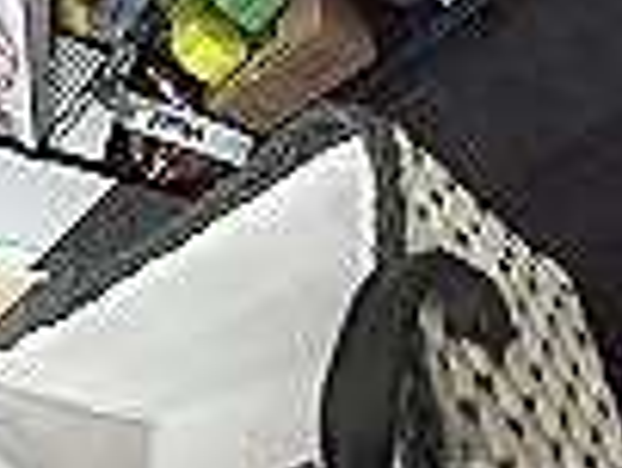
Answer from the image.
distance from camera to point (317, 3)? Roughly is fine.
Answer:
791 millimeters
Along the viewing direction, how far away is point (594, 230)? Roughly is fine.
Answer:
837 millimeters
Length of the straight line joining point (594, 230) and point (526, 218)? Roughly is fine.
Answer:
98 millimeters
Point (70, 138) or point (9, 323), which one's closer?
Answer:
point (70, 138)
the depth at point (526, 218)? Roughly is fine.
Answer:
903 millimeters
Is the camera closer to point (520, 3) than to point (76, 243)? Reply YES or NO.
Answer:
YES
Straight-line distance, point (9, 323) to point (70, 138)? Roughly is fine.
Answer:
1252 millimeters
